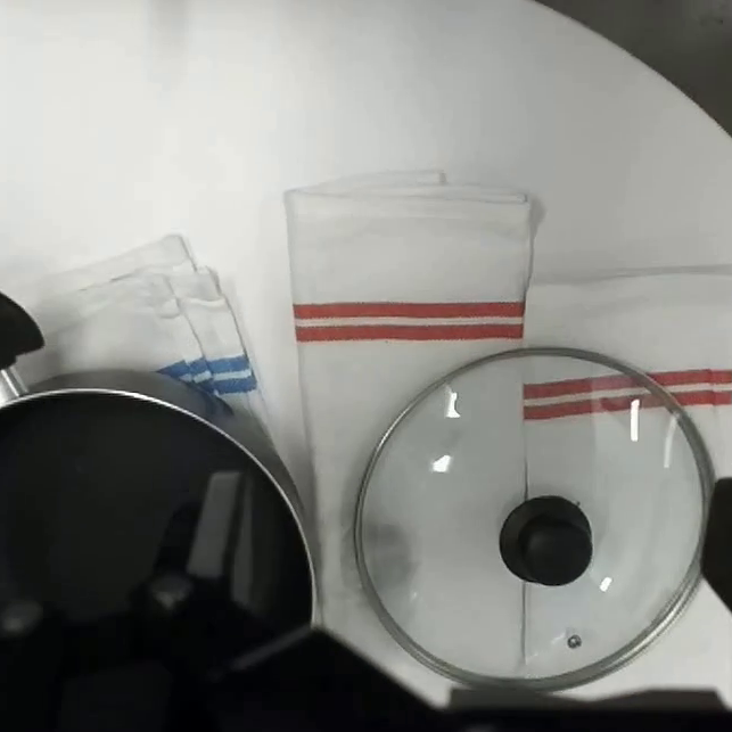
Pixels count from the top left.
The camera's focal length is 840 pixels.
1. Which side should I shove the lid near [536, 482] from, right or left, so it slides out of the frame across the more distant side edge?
Right
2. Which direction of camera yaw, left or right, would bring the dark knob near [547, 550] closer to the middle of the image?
Right
